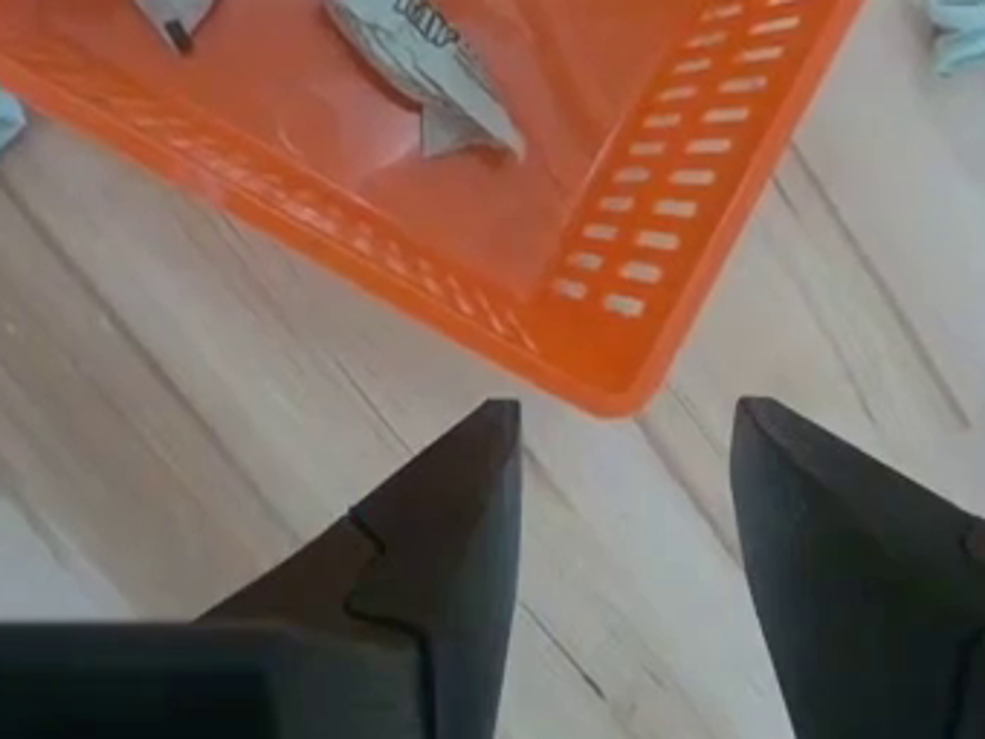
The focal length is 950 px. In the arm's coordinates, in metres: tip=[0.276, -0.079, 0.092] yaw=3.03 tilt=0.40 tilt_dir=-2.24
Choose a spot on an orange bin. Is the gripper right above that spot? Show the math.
Orange bin: pixel (606, 337)
Where the gripper would land: (537, 374)
Gap right in the image ≈ 0.018 m
Gap up in the image ≈ 0.005 m
Image right, in the arm's axes = (cos(yaw), sin(yaw)) = (cos(3.03), sin(3.03)) = (-0.994, 0.111)
Image up, in the arm's axes = (-sin(yaw), cos(yaw)) = (-0.111, -0.994)
Move = gap right × image right + gap up × image up = 0.018 × (-0.994, 0.111) + 0.005 × (-0.111, -0.994) = (-0.018, -0.003) m
Goal = tip + move = (0.276, -0.079) + (-0.018, -0.003) = (0.258, -0.082) m
Length of the move = √((-0.018)² + (-0.003)²) = 0.018 m
Lined up (within 0.02 m)? 0.018 < 0.02, so yes
